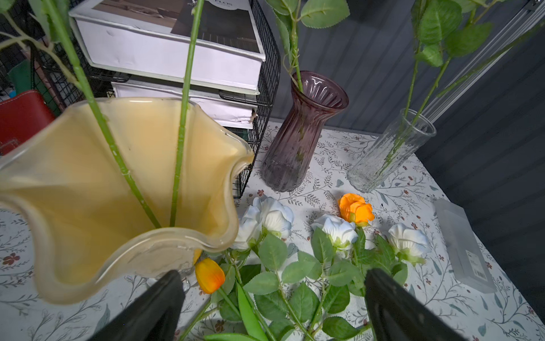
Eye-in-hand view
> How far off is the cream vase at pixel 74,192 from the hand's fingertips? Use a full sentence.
The cream vase at pixel 74,192 lies roughly 14.8 cm from the fingertips.
